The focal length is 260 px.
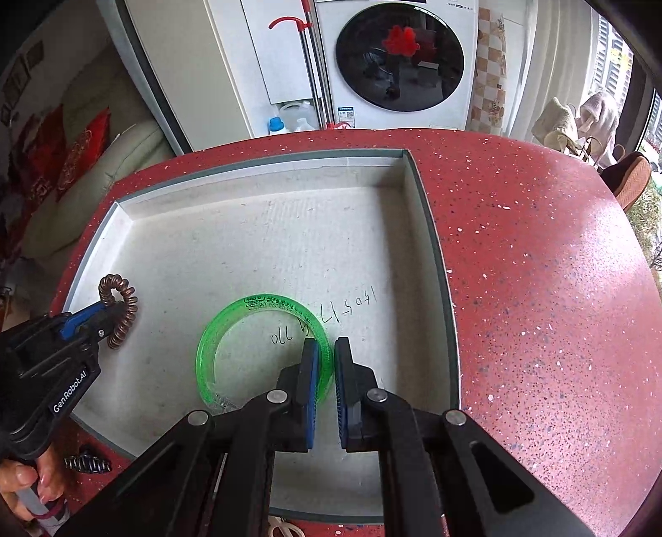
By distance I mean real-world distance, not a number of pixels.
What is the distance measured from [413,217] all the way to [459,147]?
0.14 metres

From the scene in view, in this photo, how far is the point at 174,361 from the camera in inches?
5.29

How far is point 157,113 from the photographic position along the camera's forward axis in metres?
0.66

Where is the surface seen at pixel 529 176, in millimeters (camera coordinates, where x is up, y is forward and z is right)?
(98, 194, 204)

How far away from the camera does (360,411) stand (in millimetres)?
67

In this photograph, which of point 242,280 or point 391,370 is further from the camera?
point 242,280

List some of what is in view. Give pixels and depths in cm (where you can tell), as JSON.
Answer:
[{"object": "red table", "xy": [539, 267], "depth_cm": 14.3}, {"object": "tray", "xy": [197, 231], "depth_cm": 19.3}, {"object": "clear green bangle", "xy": [229, 318]}]

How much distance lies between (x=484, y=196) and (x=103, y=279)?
301mm

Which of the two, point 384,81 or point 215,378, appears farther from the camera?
point 384,81

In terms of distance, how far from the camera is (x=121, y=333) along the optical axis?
13.1 cm

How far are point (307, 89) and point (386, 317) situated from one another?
1.11 meters

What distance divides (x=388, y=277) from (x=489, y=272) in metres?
0.07

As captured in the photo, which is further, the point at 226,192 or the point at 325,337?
the point at 226,192

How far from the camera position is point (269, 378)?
4.89 inches

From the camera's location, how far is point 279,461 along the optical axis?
0.10 m

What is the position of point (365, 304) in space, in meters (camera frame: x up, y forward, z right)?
(-0.020, 0.142, 0.019)

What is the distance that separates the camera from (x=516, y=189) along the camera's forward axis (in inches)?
7.25

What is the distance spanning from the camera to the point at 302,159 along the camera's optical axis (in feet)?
0.58
